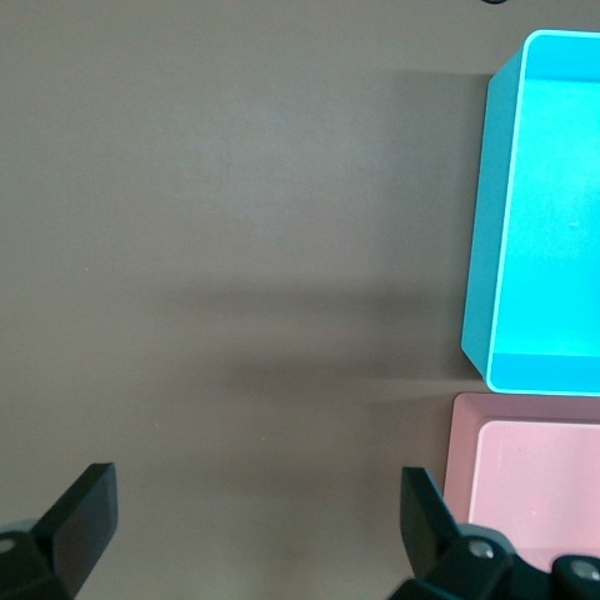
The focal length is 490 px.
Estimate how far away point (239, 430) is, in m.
0.573
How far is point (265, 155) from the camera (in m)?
0.514
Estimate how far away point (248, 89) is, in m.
0.501
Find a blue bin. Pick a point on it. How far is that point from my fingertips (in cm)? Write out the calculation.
Where the fingertips would meet: pixel (263, 478), depth ~ 16.4 cm
Blue bin: pixel (580, 305), depth ~ 54.6 cm
Forward = object depth - fingertip depth = 54.6 - 16.4 = 38.2 cm
Right of the fingertips ~ 33.5 cm
Down from the fingertips ~ -5.6 cm
Total distance = sqrt(forward**2 + right**2 + down**2) = sqrt(38.2**2 + 33.5**2 + (-5.6)**2) = 51.1 cm
